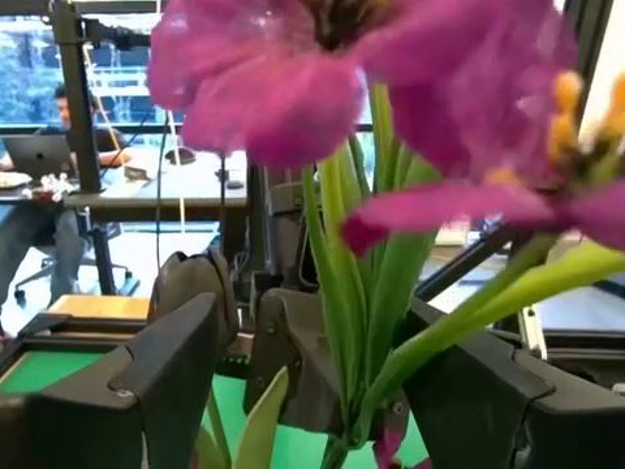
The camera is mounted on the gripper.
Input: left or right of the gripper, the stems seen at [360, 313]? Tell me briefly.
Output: Right, judging by the image.
